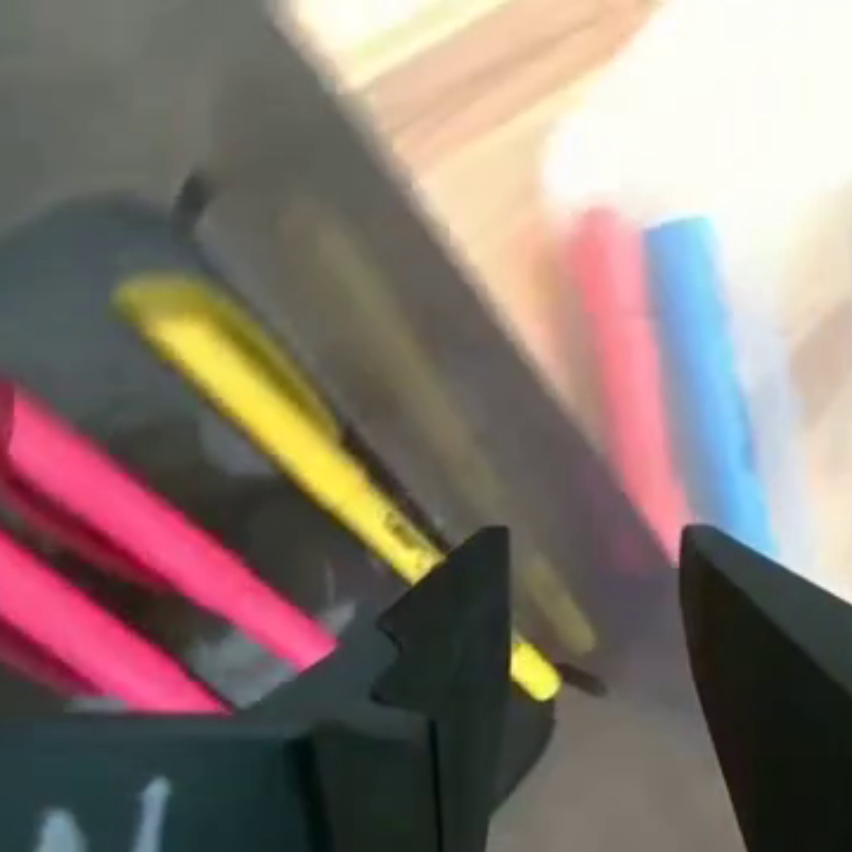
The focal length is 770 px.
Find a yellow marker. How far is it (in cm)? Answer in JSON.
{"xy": [197, 330], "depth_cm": 14.7}
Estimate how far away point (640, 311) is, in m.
0.213
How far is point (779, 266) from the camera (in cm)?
25.5
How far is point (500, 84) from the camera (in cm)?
20.5
